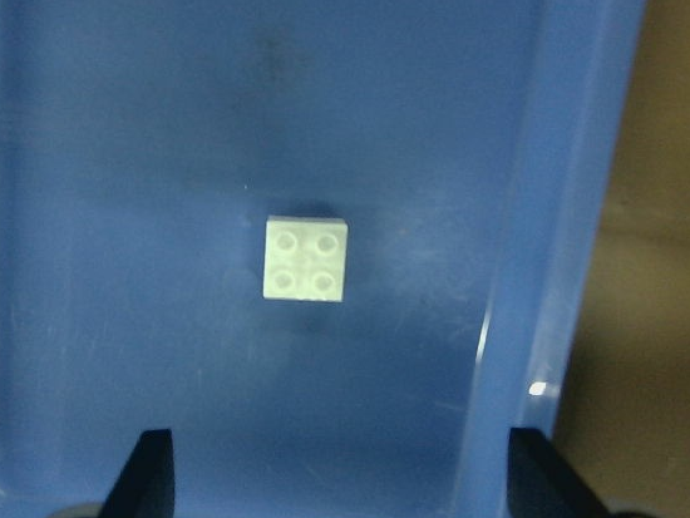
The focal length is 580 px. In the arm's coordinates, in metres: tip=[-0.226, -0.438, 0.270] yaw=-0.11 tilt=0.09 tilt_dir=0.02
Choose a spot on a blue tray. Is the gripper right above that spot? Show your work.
Blue tray: at (117, 95)
Where the gripper would land: (307, 333)
Offset right in the picture: about -0.079 m
Offset up in the picture: about 0.106 m
Picture right, in the arm's axes = (cos(yaw), sin(yaw)) = (cos(-0.11), sin(-0.11)) = (0.994, -0.110)
Picture up, in the arm's axes = (-sin(yaw), cos(yaw)) = (0.110, 0.994)
Move = offset right * picture right + offset up * picture up = -0.079 * (0.994, -0.110) + 0.106 * (0.110, 0.994) = (-0.067, 0.114) m
Goal = tip + move = (-0.226, -0.438) + (-0.067, 0.114) = (-0.293, -0.324) m
Distance to move = sqrt((-0.067)^2 + 0.114^2) = 0.132 m
Lined up (within 0.02 m)? 0.132 >= 0.02, so no
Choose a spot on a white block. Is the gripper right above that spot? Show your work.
White block: at (304, 250)
Where the gripper would land: (307, 333)
Offset right in the picture: about -0.002 m
Offset up in the picture: about 0.040 m
Picture right, in the arm's axes = (cos(yaw), sin(yaw)) = (cos(-0.11), sin(-0.11)) = (0.994, -0.110)
Picture up, in the arm's axes = (-sin(yaw), cos(yaw)) = (0.110, 0.994)
Move = offset right * picture right + offset up * picture up = -0.002 * (0.994, -0.110) + 0.040 * (0.110, 0.994) = (0.002, 0.040) m
Goal = tip + move = (-0.226, -0.438) + (0.002, 0.040) = (-0.224, -0.398) m
Distance to move = sqrt(0.002^2 + 0.040^2) = 0.040 m
Lined up (within 0.02 m)? 0.040 >= 0.02, so no
